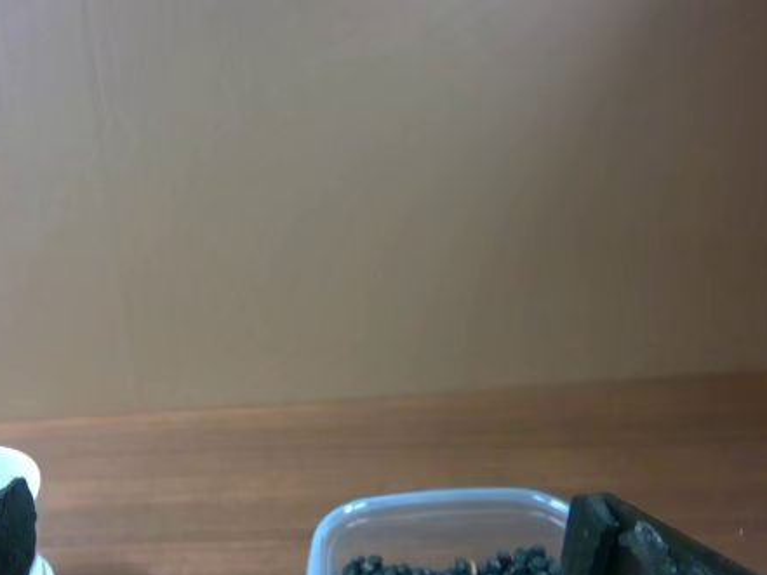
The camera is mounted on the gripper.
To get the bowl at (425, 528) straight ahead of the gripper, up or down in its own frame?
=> down
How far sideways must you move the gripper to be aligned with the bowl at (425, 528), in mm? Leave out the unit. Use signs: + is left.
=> -71
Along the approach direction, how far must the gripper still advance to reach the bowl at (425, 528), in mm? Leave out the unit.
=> 192
